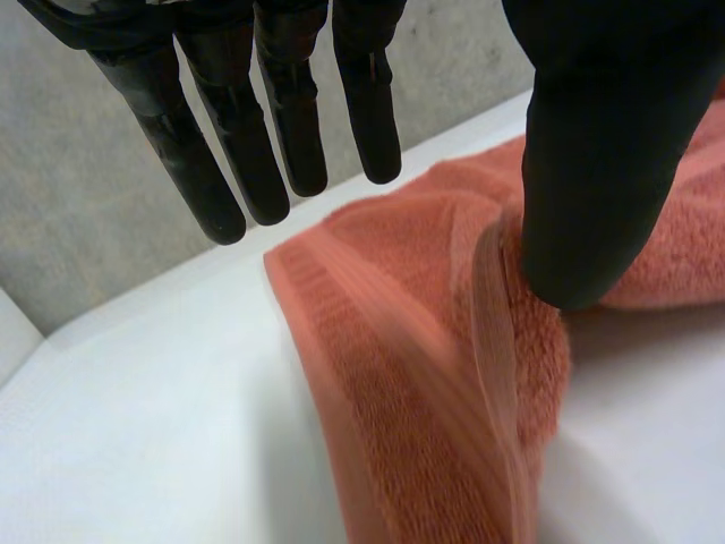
The point at x=94, y=331 is at a depth of 540 millimetres.
Taking depth into account, the point at x=60, y=51 and the point at x=324, y=91 are 329 millimetres apart.
The point at x=94, y=331 and the point at x=31, y=316 sit about 151 millimetres from each other.
